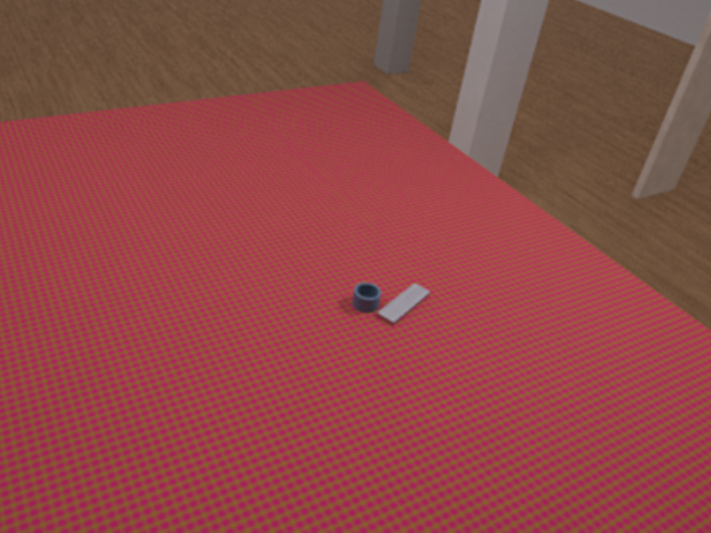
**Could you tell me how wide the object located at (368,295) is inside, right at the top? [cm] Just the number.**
2.5

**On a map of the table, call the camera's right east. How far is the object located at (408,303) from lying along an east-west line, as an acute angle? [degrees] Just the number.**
53

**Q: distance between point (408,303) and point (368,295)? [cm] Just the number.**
4.7

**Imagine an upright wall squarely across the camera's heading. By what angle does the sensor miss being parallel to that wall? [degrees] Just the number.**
36

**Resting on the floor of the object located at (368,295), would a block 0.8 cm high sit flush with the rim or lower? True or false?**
True.

